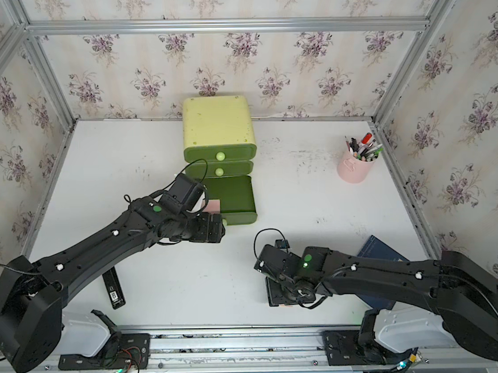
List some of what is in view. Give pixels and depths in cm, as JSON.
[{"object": "pens in cup", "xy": [366, 149], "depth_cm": 101.2}]
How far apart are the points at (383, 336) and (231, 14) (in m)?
0.883
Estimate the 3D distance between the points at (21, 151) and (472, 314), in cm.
109.0
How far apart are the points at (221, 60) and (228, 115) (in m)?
0.254
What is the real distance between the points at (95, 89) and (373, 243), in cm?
102.8
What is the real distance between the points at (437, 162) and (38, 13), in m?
1.271
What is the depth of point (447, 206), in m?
0.949
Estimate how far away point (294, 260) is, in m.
0.662
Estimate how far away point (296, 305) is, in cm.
70.5
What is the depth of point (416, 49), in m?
1.028
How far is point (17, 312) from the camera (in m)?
0.442
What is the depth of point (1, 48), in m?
0.854
